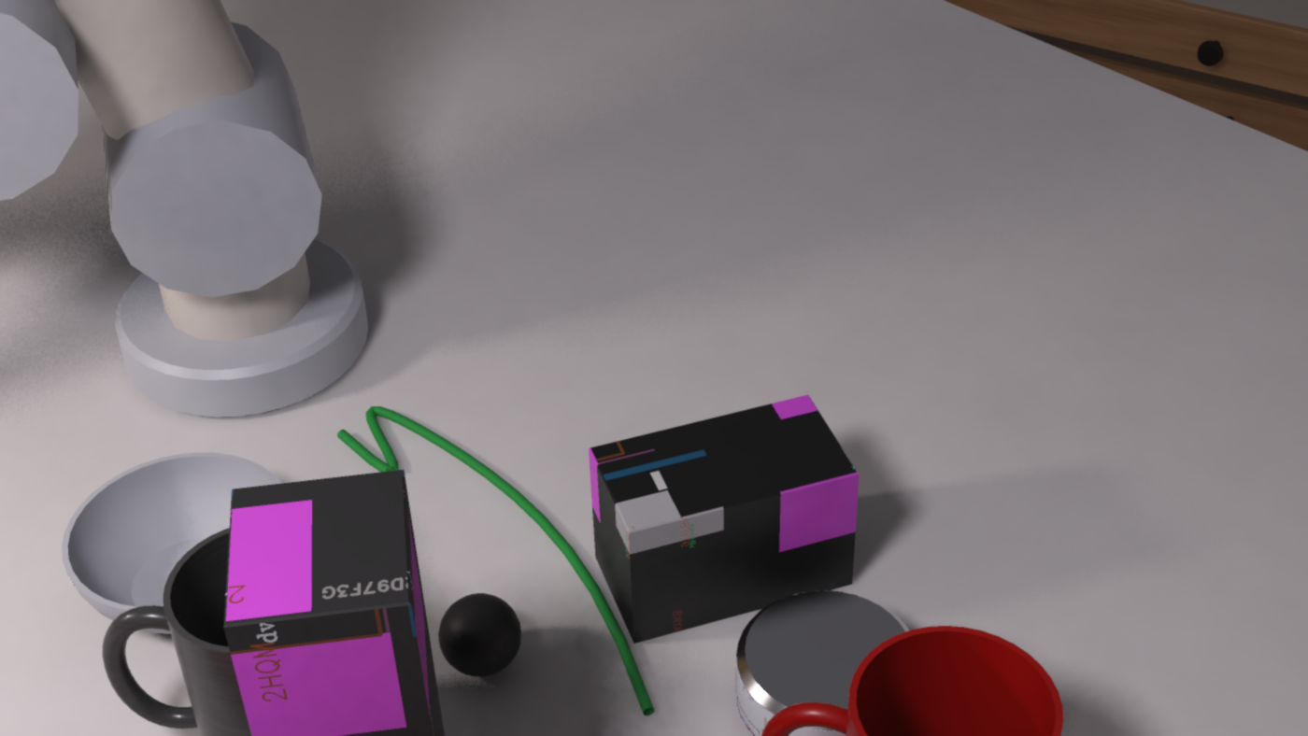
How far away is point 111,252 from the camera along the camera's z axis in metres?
1.157

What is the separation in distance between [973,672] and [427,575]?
0.989ft

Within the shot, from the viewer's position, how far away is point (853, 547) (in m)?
0.897

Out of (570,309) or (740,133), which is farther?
(740,133)

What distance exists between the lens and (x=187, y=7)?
0.909 meters

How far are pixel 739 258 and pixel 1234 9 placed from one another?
3.862 feet

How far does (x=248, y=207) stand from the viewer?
956 millimetres

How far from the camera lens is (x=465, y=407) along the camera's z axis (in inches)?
40.54

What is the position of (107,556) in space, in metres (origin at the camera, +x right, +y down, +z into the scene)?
(-0.279, 0.096, 0.922)

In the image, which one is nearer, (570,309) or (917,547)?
(917,547)

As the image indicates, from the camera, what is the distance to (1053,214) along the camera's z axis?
3.817 feet

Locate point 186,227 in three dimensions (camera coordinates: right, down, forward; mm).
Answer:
(-246, -74, 952)

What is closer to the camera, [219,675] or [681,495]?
[219,675]

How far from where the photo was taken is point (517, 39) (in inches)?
53.51

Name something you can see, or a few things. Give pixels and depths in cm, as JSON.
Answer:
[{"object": "box", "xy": [722, 516], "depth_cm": 85.2}, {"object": "ball", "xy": [479, 634], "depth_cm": 84.8}]

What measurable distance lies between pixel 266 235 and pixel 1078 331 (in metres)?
0.472

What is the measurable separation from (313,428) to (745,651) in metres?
0.313

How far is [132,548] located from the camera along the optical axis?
0.933 meters
